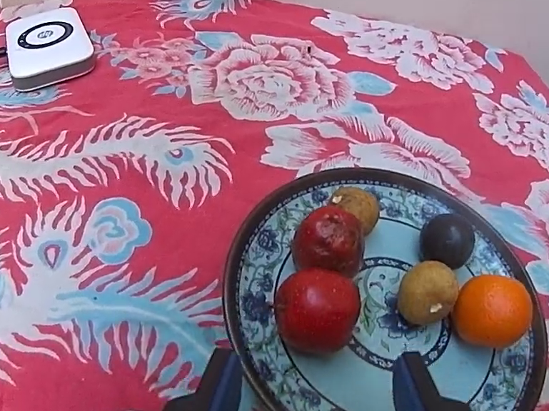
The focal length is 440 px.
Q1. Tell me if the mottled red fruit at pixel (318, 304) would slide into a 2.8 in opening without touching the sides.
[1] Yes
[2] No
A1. [1] Yes

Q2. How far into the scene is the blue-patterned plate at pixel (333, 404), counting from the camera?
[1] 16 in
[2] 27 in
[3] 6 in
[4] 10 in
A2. [3] 6 in

